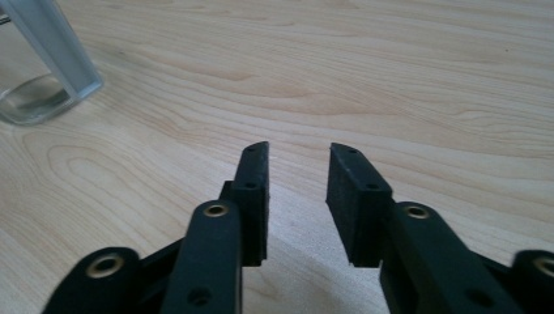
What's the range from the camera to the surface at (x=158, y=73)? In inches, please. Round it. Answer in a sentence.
The surface at (x=158, y=73) sits 9 inches from the camera.
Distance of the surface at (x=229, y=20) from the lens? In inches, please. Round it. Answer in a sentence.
In this image, the depth of the surface at (x=229, y=20) is roughly 12 inches.
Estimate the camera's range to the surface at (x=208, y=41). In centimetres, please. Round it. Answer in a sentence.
The z-distance from the camera to the surface at (x=208, y=41) is 27 centimetres.
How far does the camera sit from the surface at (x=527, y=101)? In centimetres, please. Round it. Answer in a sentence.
The surface at (x=527, y=101) has a depth from the camera of 19 centimetres.
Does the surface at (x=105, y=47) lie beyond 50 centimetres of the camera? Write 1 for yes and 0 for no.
0
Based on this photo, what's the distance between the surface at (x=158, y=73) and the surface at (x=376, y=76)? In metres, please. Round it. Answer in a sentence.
The Euclidean distance from the surface at (x=158, y=73) to the surface at (x=376, y=76) measures 0.18 metres.
